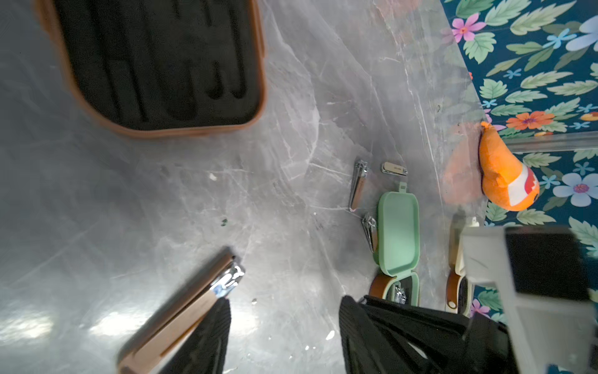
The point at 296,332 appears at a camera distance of 205 mm.
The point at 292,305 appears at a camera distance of 201 mm.
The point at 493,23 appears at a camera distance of 390 mm.
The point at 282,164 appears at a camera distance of 186 mm.
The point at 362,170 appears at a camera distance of 242 mm.
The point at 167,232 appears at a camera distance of 136 mm.
